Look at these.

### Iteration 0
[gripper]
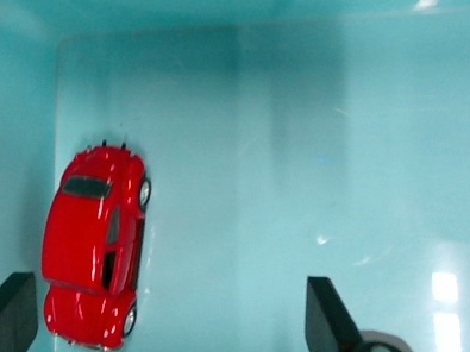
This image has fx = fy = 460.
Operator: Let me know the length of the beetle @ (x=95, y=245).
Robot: 105 millimetres

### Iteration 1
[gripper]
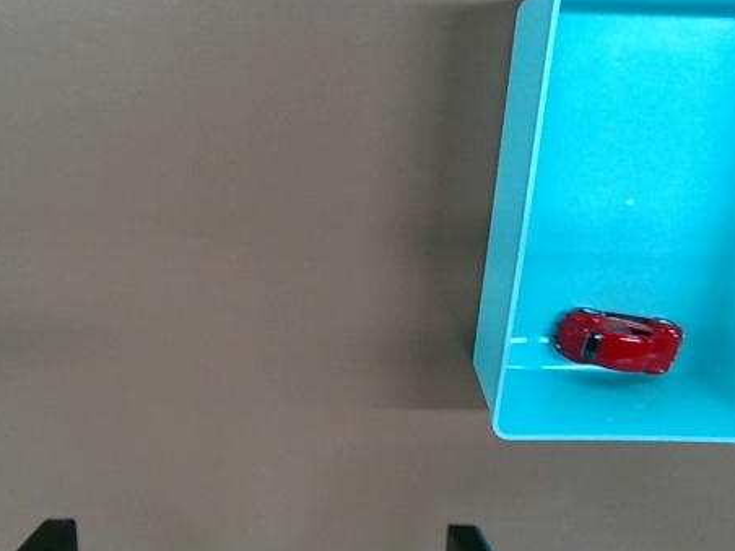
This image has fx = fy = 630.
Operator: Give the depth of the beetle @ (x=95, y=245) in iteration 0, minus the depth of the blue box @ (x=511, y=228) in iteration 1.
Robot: -216 millimetres
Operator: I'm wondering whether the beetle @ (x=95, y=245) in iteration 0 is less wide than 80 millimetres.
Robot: yes
